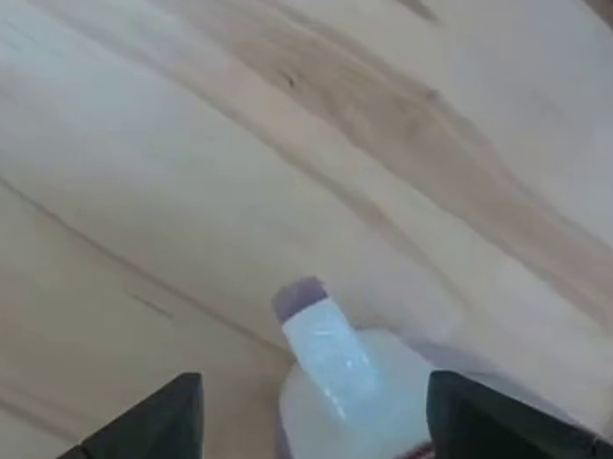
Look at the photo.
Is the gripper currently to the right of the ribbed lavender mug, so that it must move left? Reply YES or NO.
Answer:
NO.
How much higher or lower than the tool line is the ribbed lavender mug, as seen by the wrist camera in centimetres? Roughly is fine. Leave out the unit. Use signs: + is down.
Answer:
2
